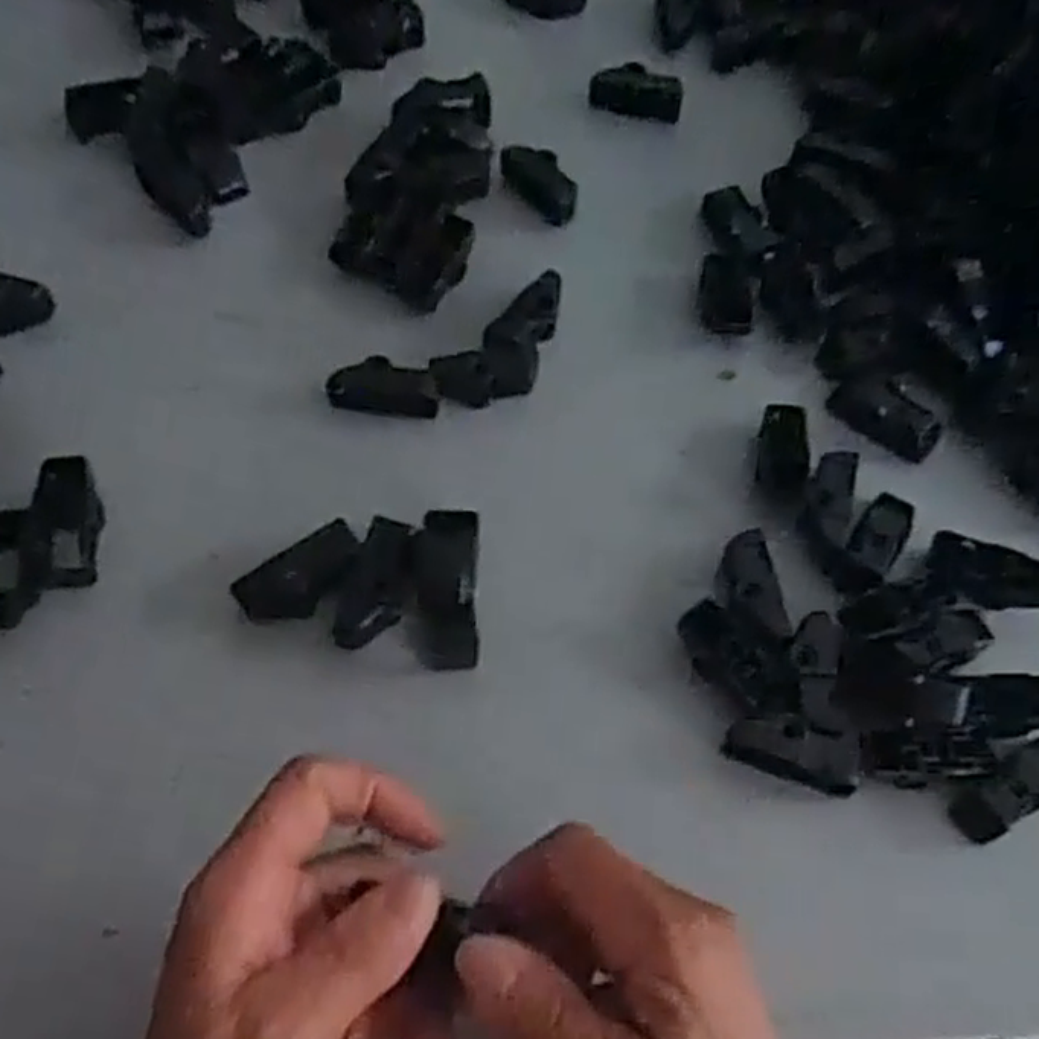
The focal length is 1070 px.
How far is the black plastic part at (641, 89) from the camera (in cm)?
53.7
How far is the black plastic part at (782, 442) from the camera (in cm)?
43.4
